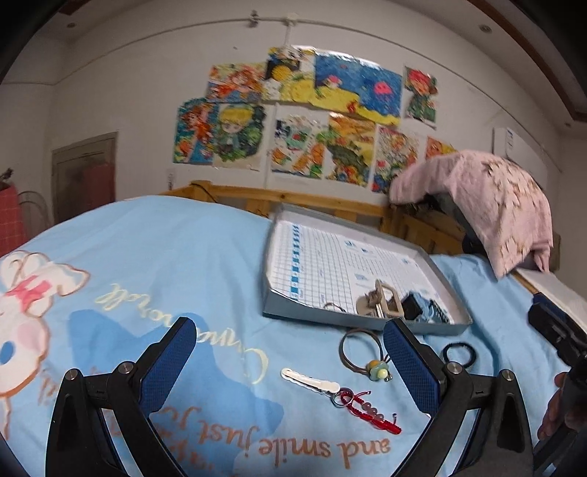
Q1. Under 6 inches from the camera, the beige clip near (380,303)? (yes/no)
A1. No.

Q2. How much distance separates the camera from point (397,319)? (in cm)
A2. 9.7 centimetres.

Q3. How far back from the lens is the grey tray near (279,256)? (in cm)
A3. 34.0 centimetres.

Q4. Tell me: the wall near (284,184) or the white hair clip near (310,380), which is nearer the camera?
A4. The white hair clip.

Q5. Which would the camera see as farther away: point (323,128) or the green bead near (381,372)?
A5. Point (323,128).

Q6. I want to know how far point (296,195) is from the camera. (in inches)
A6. 43.5 inches.

